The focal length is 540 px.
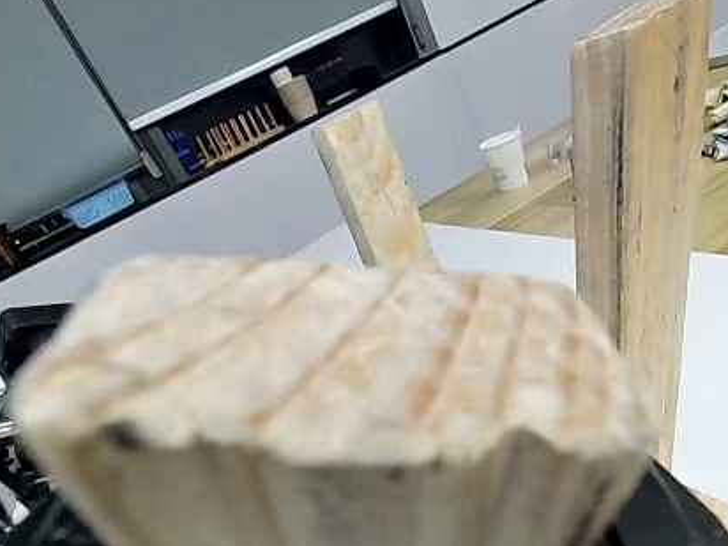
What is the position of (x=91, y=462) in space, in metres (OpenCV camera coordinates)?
(-0.023, 0.016, 0.044)

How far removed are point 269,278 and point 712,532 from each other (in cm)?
5.7

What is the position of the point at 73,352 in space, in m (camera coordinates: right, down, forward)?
(-0.027, 0.007, 0.048)

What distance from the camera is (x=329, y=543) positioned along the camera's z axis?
0.161 ft

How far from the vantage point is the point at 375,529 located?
0.05m

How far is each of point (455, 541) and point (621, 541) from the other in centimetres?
1.9

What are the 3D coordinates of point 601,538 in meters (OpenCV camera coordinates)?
(0.026, 0.029, 0.056)

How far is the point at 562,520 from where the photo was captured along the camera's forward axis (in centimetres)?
5.2

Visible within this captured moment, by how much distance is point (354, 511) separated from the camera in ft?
0.15

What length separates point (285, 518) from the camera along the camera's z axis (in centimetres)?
4.8

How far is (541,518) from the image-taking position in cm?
5.1

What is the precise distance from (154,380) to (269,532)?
0.72 inches

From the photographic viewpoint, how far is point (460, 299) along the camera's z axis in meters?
0.06

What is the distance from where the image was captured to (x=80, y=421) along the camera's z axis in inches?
1.69

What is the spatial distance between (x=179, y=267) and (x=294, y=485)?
2.8 centimetres

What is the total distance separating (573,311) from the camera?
6.3cm
